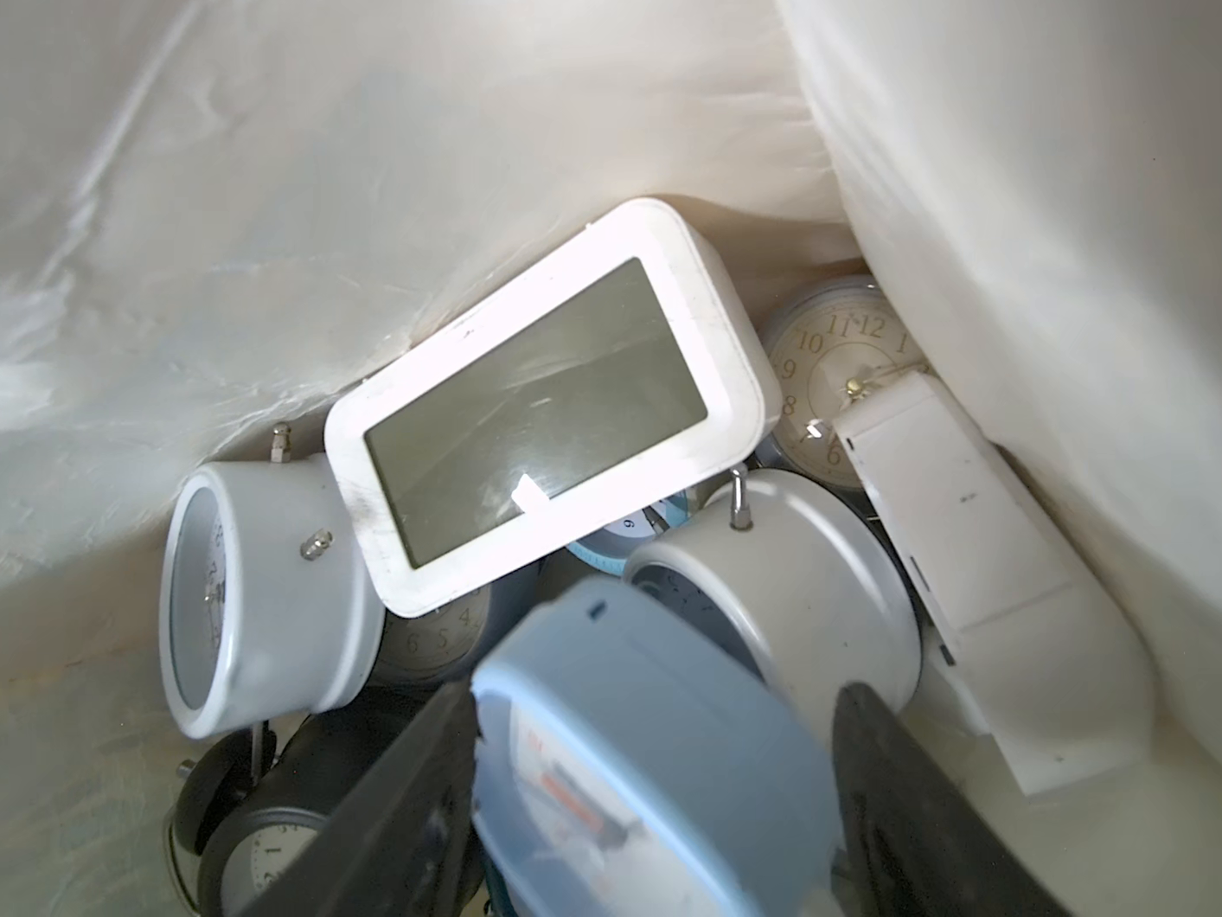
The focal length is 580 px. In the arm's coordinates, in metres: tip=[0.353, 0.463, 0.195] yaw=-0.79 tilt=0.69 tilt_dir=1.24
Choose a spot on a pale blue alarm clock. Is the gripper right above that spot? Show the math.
Pale blue alarm clock: at (650, 779)
Going straight down, the gripper lands at: (684, 690)
Gap right in the picture ≈ -0.001 m
Gap up in the picture ≈ -0.008 m
Picture right, in the arm's axes = (cos(yaw), sin(yaw)) = (cos(-0.79), sin(-0.79)) = (0.704, -0.710)
Picture up, in the arm's axes = (-sin(yaw), cos(yaw)) = (0.710, 0.704)
Move = gap right · picture right + gap up · picture up = -0.001 · (0.704, -0.710) + (-0.008) · (0.710, 0.704) = (-0.006, -0.005) m
New position = tip + move = (0.353, 0.463) + (-0.006, -0.005) = (0.347, 0.458) m
Length of the move = √((-0.006)² + (-0.005)²) = 0.008 m
Lined up (within 0.02 m)? 0.008 < 0.02, so yes
